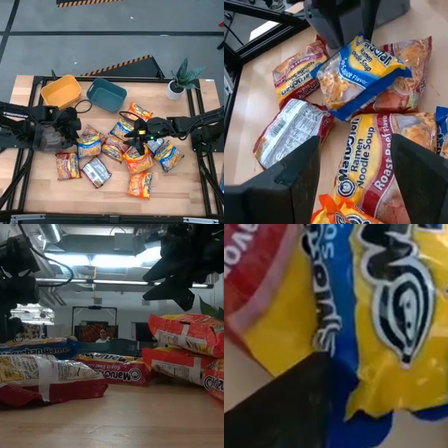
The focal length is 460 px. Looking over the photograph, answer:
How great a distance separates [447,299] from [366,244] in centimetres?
2.2

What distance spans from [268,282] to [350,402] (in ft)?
0.118

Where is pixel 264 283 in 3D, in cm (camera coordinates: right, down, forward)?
(-1.8, -1.3, 11.5)

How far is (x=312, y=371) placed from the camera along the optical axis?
0.094 m

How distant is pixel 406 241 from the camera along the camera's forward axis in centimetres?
9.6

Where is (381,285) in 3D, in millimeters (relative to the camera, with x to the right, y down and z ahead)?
(10, -11, 98)

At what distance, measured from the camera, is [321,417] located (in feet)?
0.311

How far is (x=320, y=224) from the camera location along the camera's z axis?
0.338ft

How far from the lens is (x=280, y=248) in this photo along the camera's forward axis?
11.2 cm

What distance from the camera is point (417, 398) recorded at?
0.104m

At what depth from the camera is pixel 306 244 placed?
11.0cm

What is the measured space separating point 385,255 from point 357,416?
0.037 metres

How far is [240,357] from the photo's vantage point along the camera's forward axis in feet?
0.476

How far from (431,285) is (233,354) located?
71mm

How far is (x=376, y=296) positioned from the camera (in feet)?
0.323

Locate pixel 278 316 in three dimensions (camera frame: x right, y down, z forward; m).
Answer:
(-0.014, -0.005, 0.117)
